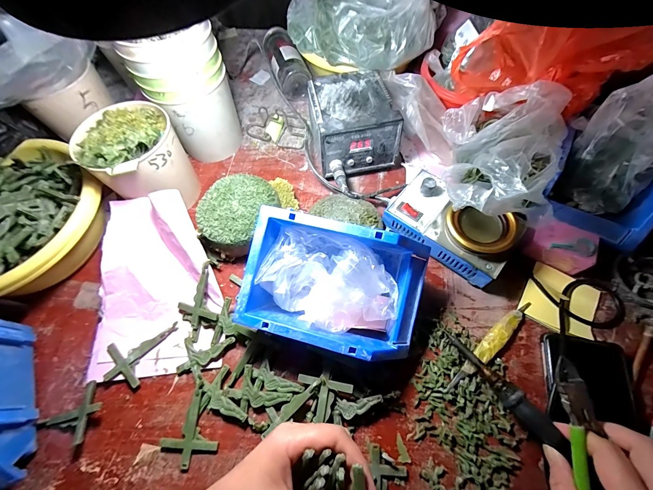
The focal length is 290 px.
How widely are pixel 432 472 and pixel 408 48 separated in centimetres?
52.3

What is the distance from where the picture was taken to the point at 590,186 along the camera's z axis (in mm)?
362

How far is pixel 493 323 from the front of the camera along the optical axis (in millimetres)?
344

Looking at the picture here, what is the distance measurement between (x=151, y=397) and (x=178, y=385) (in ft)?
0.103

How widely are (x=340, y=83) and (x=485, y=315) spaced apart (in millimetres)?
380

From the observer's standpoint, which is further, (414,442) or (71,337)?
(71,337)

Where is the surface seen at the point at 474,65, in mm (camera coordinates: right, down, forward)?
(227, -276, 444)

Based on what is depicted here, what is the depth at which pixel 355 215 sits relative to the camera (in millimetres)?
382

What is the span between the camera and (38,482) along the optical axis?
292 mm

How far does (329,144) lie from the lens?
395 mm

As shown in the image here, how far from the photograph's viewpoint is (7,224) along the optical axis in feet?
1.019

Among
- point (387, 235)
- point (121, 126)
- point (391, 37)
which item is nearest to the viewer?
point (387, 235)

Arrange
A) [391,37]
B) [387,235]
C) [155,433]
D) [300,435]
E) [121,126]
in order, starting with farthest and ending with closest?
[391,37], [121,126], [155,433], [387,235], [300,435]

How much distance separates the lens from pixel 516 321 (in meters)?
0.337

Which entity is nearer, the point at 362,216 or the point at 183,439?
the point at 183,439

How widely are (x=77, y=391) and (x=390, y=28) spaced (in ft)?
1.989

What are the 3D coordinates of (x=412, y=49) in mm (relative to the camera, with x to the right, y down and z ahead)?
(125, -285, 421)

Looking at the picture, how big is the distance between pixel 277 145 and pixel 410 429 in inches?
17.57

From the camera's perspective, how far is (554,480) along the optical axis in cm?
23.5

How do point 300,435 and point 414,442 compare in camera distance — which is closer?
point 300,435

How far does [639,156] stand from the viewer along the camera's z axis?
0.317 metres

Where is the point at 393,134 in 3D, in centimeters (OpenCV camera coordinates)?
(9.2, -15.2, 39.9)

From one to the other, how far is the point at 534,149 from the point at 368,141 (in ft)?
0.640
